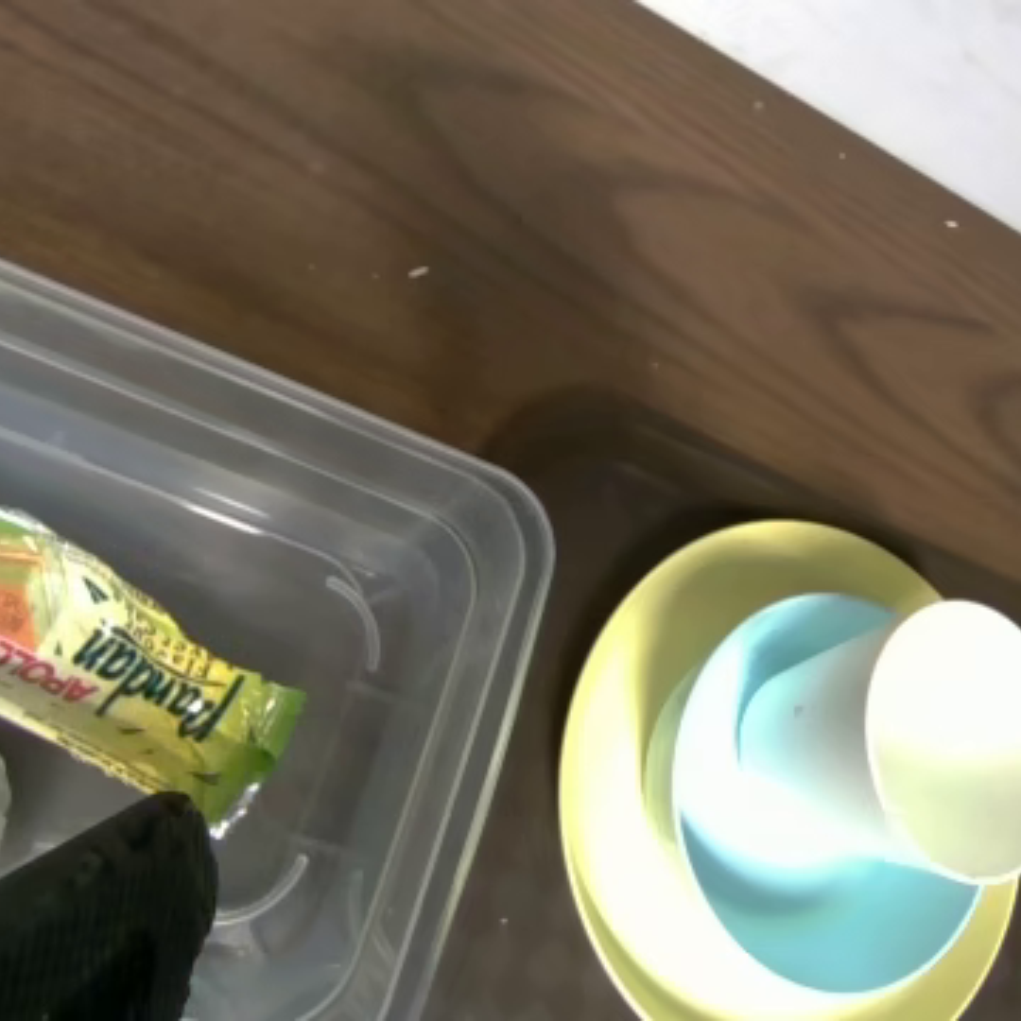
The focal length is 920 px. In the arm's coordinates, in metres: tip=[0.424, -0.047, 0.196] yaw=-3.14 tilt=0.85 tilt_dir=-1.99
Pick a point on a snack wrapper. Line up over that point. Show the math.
Snack wrapper: pixel (7, 614)
Spot straight below the gripper: (331, 805)
Error right in the image ≈ -0.086 m
Error up in the image ≈ 0.045 m
Image right, in the arm's axes = (cos(yaw), sin(yaw)) = (cos(-3.14), sin(-3.14)) = (-1.000, -0.002)
Image up, in the arm's axes = (-sin(yaw), cos(yaw)) = (0.002, -1.000)
Move = error right * image right + error up * image up = -0.086 * (-1.000, -0.002) + 0.045 * (0.002, -1.000) = (0.086, -0.045) m
Target = tip + move = (0.424, -0.047) + (0.086, -0.045) = (0.510, -0.092) m
Length of the move = sqrt(0.086^2 + (-0.045)^2) = 0.097 m
Lined up before moving (within 0.02 m)? 0.097 >= 0.02, so no
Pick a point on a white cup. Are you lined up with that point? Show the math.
White cup: pixel (965, 730)
Spot straight below the gripper: (331, 805)
Error right in the image ≈ 0.162 m
Error up in the image ≈ 0.023 m
Image right, in the arm's axes = (cos(yaw), sin(yaw)) = (cos(-3.14), sin(-3.14)) = (-1.000, -0.002)
Image up, in the arm's axes = (-sin(yaw), cos(yaw)) = (0.002, -1.000)
Move = error right * image right + error up * image up = 0.162 * (-1.000, -0.002) + 0.023 * (0.002, -1.000) = (-0.162, -0.023) m
Target = tip + move = (0.424, -0.047) + (-0.162, -0.023) = (0.262, -0.070) m
Length of the move = sqrt((-0.162)^2 + (-0.023)^2) = 0.164 m
Lined up (within 0.02 m)? 0.164 >= 0.02, so no
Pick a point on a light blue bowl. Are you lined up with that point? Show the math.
Light blue bowl: pixel (798, 823)
Spot straight below the gripper: (331, 805)
Error right in the image ≈ 0.133 m
Error up in the image ≈ -0.003 m
Image right, in the arm's axes = (cos(yaw), sin(yaw)) = (cos(-3.14), sin(-3.14)) = (-1.000, -0.002)
Image up, in the arm's axes = (-sin(yaw), cos(yaw)) = (0.002, -1.000)
Move = error right * image right + error up * image up = 0.133 * (-1.000, -0.002) + (-0.003) * (0.002, -1.000) = (-0.133, 0.003) m
Target = tip + move = (0.424, -0.047) + (-0.133, 0.003) = (0.291, -0.044) m
Length of the move = sqrt((-0.133)^2 + 0.003^2) = 0.133 m
Lined up (within 0.02 m)? 0.133 >= 0.02, so no
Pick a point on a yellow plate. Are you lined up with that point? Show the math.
Yellow plate: pixel (631, 707)
Spot straight below the gripper: (331, 805)
Error right in the image ≈ 0.094 m
Error up in the image ≈ 0.033 m
Image right, in the arm's axes = (cos(yaw), sin(yaw)) = (cos(-3.14), sin(-3.14)) = (-1.000, -0.002)
Image up, in the arm's axes = (-sin(yaw), cos(yaw)) = (0.002, -1.000)
Move = error right * image right + error up * image up = 0.094 * (-1.000, -0.002) + 0.033 * (0.002, -1.000) = (-0.094, -0.033) m
Target = tip + move = (0.424, -0.047) + (-0.094, -0.033) = (0.330, -0.080) m
Length of the move = sqrt((-0.094)^2 + (-0.033)^2) = 0.100 m
Lined up (within 0.02 m)? 0.100 >= 0.02, so no
